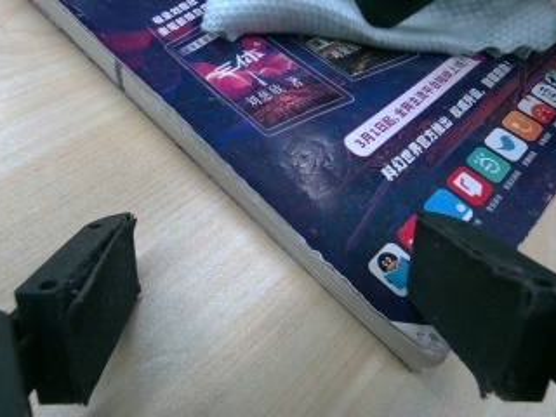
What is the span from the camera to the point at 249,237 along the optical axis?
0.117 m

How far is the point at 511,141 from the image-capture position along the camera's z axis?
0.147 metres

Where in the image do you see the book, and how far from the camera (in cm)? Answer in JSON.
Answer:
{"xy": [397, 131], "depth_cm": 13.8}

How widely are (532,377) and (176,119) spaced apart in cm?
11.1

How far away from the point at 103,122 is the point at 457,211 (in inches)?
4.81

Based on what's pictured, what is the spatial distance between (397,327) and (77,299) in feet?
0.248

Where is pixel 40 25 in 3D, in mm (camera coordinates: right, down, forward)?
(-99, -77, 148)

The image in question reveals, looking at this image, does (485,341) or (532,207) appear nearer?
(485,341)

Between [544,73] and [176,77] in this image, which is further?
[544,73]

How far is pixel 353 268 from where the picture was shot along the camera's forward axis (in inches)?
4.12

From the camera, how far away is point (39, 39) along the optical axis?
0.143 metres

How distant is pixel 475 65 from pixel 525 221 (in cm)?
7.8

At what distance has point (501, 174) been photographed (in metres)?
0.136

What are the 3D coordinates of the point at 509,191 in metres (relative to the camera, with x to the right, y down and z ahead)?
(0.077, -0.005, 0.132)

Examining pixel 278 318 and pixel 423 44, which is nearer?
pixel 278 318

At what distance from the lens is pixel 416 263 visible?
0.090m

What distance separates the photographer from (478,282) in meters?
0.070

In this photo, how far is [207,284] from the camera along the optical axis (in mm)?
106
